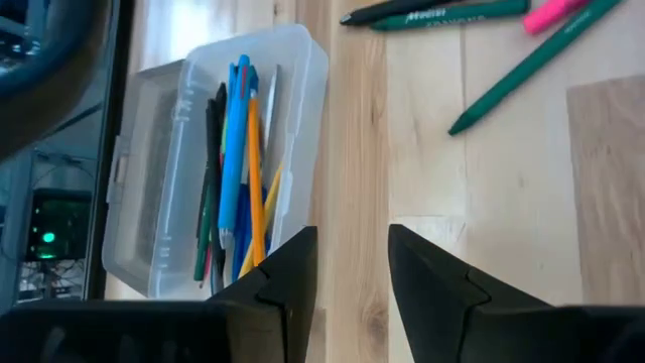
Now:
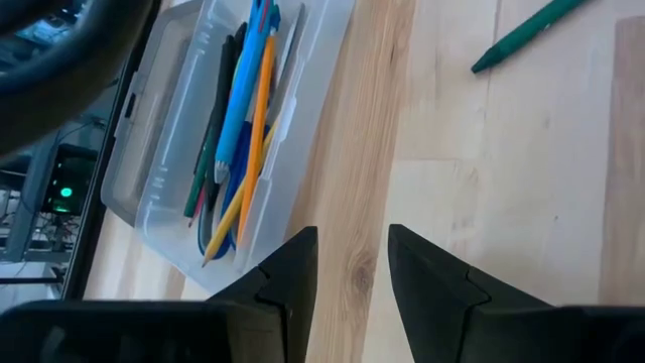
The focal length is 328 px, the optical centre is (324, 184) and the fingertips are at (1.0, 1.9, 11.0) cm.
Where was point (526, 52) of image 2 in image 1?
[493, 116]
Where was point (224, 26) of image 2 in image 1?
[204, 90]
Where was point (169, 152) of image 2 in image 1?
[171, 221]
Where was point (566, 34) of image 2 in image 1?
[524, 101]
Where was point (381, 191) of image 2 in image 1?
[382, 247]
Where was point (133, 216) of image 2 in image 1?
[143, 283]
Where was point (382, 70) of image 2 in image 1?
[365, 131]
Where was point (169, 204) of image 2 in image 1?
[178, 269]
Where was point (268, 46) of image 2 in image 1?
[252, 110]
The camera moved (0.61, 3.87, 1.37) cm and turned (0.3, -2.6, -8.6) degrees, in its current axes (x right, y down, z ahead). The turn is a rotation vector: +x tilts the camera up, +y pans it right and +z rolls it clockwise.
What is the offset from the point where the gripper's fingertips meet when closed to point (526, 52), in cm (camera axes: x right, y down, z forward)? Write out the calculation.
Match in image 1: (493, 116)
Lens distortion: small
Without the rotation = (493, 116) rotated by (-0.3, 2.6, 8.6) degrees = (521, 144)
Parallax in y = 144 - 52 = 92 px
Pixels from centre = 144 - 184 = -40 px
Depth = (focal length * move down - pixels from centre * move ahead) / parallax = (328 * 3.87 - (-40) * 1.37) / 92 = (1269.36 - (-54.8)) / 92 = 1324.16 / 92 = 14.4 cm
Right of the camera ~ 9.0 cm
Down from the camera ~ -5.9 cm
From the fingertips = (right, down, depth) - fingertips = (9.0, -5.9, 14.4) - (1.0, 1.9, 11.0) = (8.0, -7.8, 3.4) cm
Would the fingertips close on that exact spot? no
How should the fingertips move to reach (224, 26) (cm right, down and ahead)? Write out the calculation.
Match in image 1: (204, 90)
Lens distortion: small
Without the rotation = (204, 90) rotated by (-0.3, 2.6, 8.6) degrees = (236, 78)
Parallax in y = 78 - 26 = 52 px
Pixels from centre = 78 - 184 = -106 px
Depth = (focal length * move down - pixels from centre * move ahead) / parallax = (328 * 3.87 - (-106) * 1.37) / 52 = (1269.36 - (-145.22)) / 52 = 1414.58 / 52 = 27.2 cm
Right of the camera ~ -8.5 cm
Down from the camera ~ -13.3 cm
From the fingertips = (right, down, depth) - fingertips = (-8.5, -13.3, 27.2) - (1.0, 1.9, 11.0) = (-9.5, -15.2, 16.2) cm
Would the fingertips close on that exact spot? no
